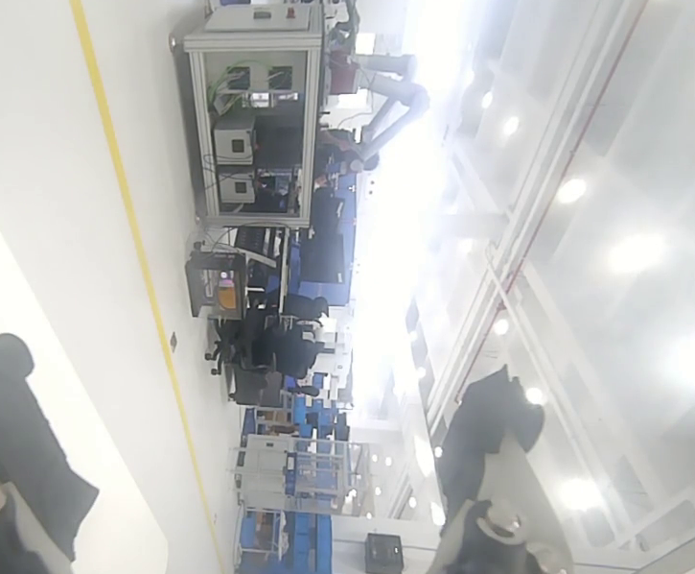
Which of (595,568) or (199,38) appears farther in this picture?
(595,568)

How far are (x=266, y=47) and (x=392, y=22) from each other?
322.5 cm

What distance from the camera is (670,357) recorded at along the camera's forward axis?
4.921 meters

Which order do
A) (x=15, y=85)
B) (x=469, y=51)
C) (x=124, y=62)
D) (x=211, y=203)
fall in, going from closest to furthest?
(x=15, y=85) → (x=124, y=62) → (x=211, y=203) → (x=469, y=51)

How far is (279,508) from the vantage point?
5.883 meters

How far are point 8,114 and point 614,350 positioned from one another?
5.905 m

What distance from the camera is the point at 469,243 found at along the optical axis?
7.087 metres

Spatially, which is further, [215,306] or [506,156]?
[506,156]

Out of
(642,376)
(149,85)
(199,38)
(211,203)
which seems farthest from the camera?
(642,376)

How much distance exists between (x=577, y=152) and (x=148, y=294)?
5.441 metres

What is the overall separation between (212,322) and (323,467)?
3455mm

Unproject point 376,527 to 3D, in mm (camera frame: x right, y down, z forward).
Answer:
(446, 3831, 6434)

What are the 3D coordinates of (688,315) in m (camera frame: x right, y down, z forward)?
(3.063, 0.369, 4.783)

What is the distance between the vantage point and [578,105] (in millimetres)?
5708

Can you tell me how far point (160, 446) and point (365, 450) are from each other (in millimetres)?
4703

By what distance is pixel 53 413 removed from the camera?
0.397 meters

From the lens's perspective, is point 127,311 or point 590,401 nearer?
point 127,311

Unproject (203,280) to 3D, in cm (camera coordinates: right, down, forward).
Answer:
(-110.9, -3.7, 314.9)

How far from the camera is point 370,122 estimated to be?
383.6cm

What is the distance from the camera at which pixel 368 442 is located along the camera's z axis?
682.2cm

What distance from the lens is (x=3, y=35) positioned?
1238mm

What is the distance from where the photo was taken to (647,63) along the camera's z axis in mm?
5328

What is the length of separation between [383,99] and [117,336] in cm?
299.4
